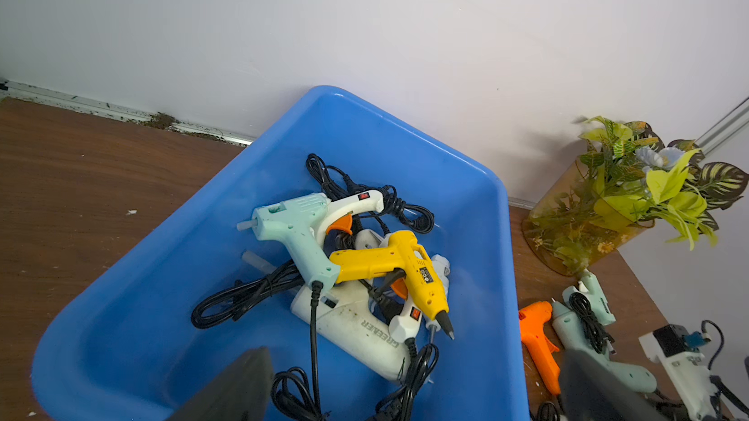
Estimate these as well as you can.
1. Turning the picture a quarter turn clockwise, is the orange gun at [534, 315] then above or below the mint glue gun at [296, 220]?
Below.
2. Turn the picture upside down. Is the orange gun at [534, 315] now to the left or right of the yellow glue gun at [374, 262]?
Left.
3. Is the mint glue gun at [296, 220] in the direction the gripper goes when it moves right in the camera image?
No.
